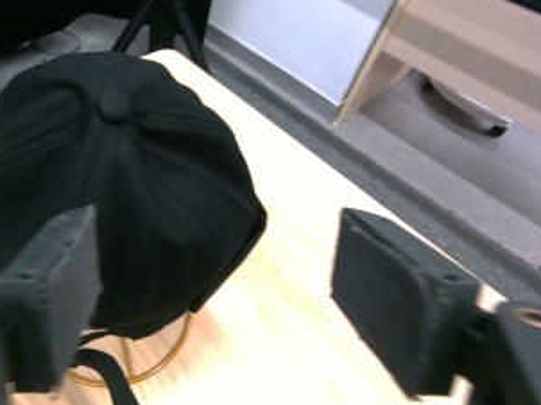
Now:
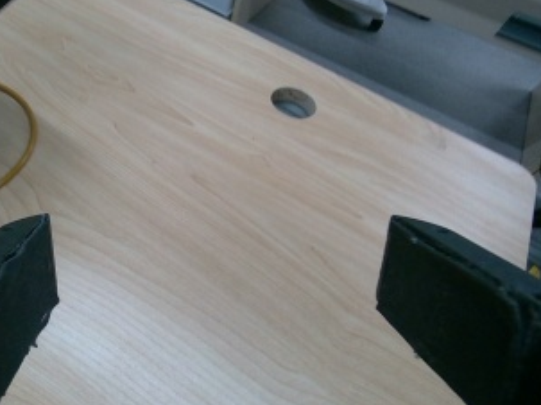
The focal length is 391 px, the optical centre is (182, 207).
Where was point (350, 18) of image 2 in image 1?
[468, 120]
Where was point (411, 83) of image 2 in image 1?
[531, 202]
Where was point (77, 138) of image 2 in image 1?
[227, 323]
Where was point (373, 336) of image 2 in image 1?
out of view
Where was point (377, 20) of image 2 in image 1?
[499, 127]
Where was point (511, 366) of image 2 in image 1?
on the gripper
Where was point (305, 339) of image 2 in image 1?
out of view
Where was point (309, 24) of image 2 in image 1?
[421, 120]
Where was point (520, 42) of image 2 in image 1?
out of view
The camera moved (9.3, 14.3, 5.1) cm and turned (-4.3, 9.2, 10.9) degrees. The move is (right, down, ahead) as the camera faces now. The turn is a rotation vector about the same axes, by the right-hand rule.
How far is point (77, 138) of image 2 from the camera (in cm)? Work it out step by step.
In image 1: (227, 323)
Lens distortion: small
With the camera's turn undone = (227, 323) rotated by (4.3, -9.2, -10.9) degrees = (182, 287)
Disparity in y = 287 - 138 = 149 px
Pixels from centre = 287 - 207 = 80 px
Depth = (focal length × move down - pixels from centre × move ahead) / disparity = (391 × 14.3 - 80 × 5.1) / 149 = (5591.3 - 408) / 149 = 5183.3 / 149 = 34.8 cm
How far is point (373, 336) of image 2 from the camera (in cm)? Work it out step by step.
In image 1: out of view, so can't triangulate
Depth by eye ≈ 28.1 cm
